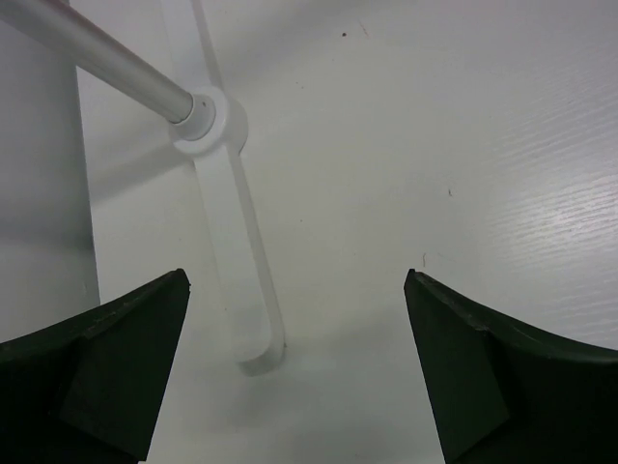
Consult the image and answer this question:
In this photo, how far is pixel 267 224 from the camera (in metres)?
0.268

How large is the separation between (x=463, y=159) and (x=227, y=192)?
16.0 centimetres

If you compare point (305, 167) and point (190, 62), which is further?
point (190, 62)

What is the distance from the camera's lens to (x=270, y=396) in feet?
0.822

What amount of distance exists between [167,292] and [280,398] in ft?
0.497

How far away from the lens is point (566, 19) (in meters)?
0.210

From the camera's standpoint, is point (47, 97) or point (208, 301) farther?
point (47, 97)

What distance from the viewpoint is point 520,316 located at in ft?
0.665

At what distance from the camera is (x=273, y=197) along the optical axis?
0.268 metres

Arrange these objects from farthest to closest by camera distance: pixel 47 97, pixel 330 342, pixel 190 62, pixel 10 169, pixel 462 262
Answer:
pixel 47 97, pixel 10 169, pixel 190 62, pixel 330 342, pixel 462 262

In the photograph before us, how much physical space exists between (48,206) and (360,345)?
1.244ft

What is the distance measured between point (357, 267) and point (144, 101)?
0.176m

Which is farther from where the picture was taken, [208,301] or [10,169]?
[10,169]

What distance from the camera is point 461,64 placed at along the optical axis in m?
0.230

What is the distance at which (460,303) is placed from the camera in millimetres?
105

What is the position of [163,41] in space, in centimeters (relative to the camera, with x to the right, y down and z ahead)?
(-12.9, -16.5, 32.4)

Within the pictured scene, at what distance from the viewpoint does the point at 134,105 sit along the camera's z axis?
13.10 inches

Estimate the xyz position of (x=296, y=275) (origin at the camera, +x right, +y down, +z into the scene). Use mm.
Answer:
(-11, 29, 255)

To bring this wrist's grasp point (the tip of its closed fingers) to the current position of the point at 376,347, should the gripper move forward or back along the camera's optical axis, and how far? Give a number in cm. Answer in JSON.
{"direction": "forward", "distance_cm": 8.0}

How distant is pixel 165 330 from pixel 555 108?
0.225 m

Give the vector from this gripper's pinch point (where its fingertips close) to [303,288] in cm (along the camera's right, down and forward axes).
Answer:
(0.1, 1.9, 10.3)

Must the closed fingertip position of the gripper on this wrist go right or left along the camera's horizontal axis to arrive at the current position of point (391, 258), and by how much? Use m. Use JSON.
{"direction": "right", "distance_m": 0.055}

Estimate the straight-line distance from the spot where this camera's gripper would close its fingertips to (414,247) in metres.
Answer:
0.105

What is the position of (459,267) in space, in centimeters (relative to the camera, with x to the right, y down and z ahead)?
(8.4, 2.0, 21.7)

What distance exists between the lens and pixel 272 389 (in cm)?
25.1

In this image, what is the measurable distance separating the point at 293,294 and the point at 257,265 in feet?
0.103

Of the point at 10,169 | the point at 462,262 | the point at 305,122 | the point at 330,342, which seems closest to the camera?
the point at 462,262
